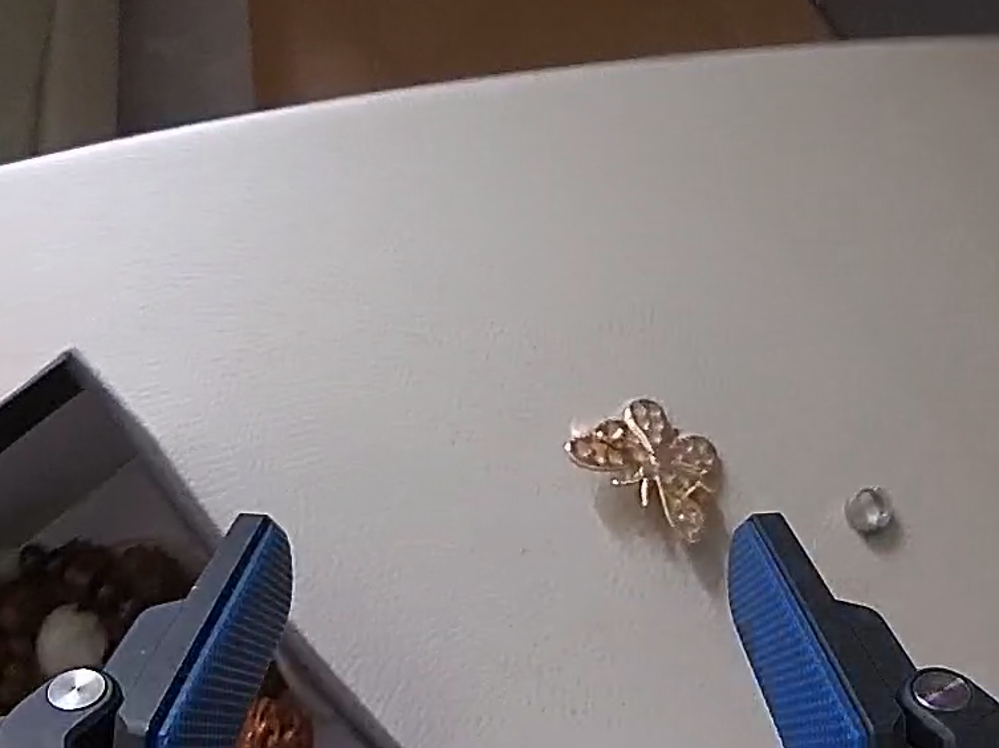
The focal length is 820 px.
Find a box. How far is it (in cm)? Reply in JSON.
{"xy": [60, 466], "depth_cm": 16.7}
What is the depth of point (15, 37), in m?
0.41
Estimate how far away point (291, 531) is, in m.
0.19
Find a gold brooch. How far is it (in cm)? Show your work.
Location: (634, 447)
Edge pixels: (602, 422), (710, 499)
Size in the image = sqrt((710 - 602)^2 + (499 - 422)^2) = 133 px
Real size: about 3.4 cm
Distance = focal length * real size / size in the image = 820 * 3.4 / 133 = 21.0 cm
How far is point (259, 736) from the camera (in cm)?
14.2
